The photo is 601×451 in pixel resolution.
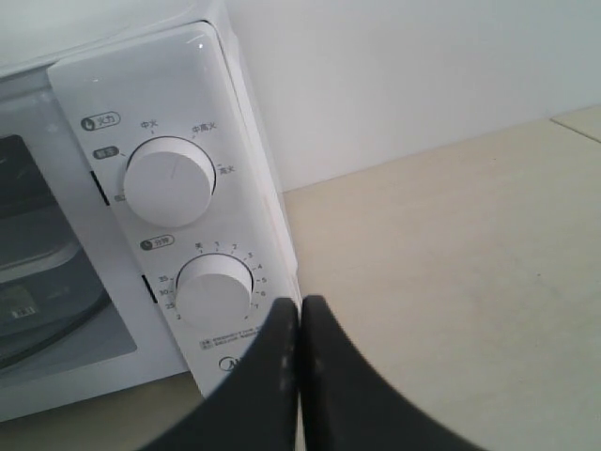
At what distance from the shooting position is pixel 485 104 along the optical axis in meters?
0.62

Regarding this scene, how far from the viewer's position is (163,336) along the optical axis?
315 mm

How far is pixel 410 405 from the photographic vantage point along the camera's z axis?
70mm

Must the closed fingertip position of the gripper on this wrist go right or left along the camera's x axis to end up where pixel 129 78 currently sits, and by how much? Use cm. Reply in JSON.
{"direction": "left", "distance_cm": 8.0}

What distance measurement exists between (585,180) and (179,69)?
1.495 feet

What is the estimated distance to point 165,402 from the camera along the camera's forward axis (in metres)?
0.37

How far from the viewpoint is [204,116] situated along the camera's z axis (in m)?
0.23

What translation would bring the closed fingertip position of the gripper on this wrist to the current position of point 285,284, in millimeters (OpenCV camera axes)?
(-8, 18, 173)

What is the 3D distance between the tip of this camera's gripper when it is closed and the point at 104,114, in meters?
0.16

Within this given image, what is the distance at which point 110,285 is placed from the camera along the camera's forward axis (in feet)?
0.91

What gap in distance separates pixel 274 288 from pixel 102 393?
0.18m

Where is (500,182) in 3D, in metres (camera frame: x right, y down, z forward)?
(0.232, -0.026, 0.537)

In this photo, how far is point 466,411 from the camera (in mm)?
300

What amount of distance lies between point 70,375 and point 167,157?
0.22m

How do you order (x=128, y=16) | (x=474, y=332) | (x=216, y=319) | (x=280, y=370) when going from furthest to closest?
(x=128, y=16) → (x=474, y=332) → (x=216, y=319) → (x=280, y=370)

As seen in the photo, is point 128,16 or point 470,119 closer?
point 128,16

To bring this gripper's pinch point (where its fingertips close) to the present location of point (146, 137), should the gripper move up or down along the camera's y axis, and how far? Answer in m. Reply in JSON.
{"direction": "up", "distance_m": 0.066}

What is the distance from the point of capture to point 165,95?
8.91 inches

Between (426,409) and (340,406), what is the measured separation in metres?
0.27

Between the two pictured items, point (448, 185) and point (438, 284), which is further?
point (448, 185)

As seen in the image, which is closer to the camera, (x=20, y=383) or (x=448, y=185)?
(x=20, y=383)

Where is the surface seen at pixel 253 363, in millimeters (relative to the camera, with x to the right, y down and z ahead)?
(-8, 29, 84)

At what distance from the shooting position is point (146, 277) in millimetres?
276

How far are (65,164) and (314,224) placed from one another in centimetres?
35.2

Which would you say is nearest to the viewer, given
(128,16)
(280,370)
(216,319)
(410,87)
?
(280,370)

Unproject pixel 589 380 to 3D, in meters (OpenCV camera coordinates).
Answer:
(0.185, 0.111, 0.298)

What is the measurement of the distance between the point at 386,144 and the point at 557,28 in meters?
0.25
